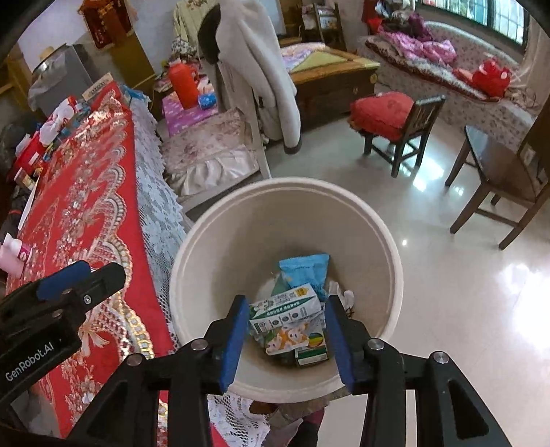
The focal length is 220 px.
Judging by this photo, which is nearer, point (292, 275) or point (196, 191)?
point (292, 275)

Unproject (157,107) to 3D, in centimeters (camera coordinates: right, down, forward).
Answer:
(-122.7, -125.0, 189.9)

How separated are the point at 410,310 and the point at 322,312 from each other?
26.32 inches

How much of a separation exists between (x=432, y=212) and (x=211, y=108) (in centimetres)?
130.6

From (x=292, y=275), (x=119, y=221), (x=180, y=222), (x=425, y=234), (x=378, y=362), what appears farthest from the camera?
(x=425, y=234)

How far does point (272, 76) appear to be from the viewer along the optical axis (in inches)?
20.13

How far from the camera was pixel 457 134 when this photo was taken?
1.303 m

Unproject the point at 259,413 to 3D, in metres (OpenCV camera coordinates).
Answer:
(-0.025, 0.261, 0.229)

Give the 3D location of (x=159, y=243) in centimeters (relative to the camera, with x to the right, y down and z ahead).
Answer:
(-18.2, 2.8, 31.9)

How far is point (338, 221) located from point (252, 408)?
310 mm

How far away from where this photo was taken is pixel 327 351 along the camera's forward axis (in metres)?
0.303

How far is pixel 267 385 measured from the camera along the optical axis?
0.182m

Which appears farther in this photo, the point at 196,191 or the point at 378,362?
the point at 196,191

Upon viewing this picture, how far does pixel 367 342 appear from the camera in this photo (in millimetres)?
70

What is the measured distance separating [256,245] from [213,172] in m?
0.470

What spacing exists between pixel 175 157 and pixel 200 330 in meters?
0.746

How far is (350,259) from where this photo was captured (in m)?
0.328

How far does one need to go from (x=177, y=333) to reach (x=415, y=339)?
2.960 ft

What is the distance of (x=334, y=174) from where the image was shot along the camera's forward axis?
122.0 centimetres

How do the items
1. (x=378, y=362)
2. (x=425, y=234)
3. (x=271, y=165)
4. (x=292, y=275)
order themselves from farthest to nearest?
1. (x=271, y=165)
2. (x=425, y=234)
3. (x=292, y=275)
4. (x=378, y=362)

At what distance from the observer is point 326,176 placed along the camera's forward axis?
4.011 feet

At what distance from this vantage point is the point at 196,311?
0.843ft

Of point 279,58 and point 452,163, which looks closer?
point 279,58
